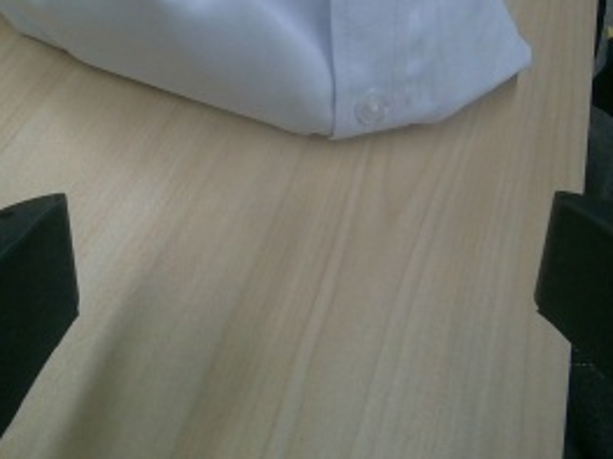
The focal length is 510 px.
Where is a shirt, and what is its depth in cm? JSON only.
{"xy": [252, 5], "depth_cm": 13.1}
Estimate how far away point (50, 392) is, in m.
0.13
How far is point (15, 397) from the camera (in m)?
0.07
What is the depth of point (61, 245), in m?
0.09
